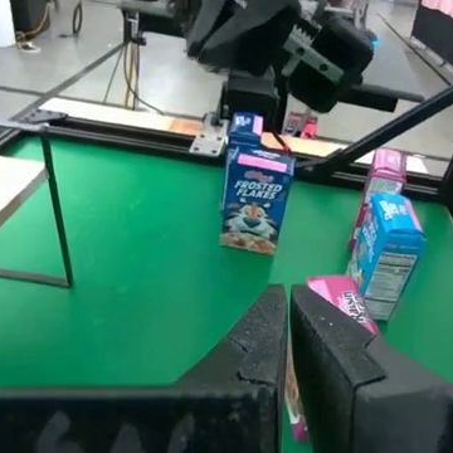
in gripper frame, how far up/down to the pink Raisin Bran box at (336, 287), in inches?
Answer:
Down 3.5 in
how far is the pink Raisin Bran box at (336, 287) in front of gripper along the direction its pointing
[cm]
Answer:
17.4 cm
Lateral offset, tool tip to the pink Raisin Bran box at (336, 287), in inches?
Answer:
Right 2.1 in
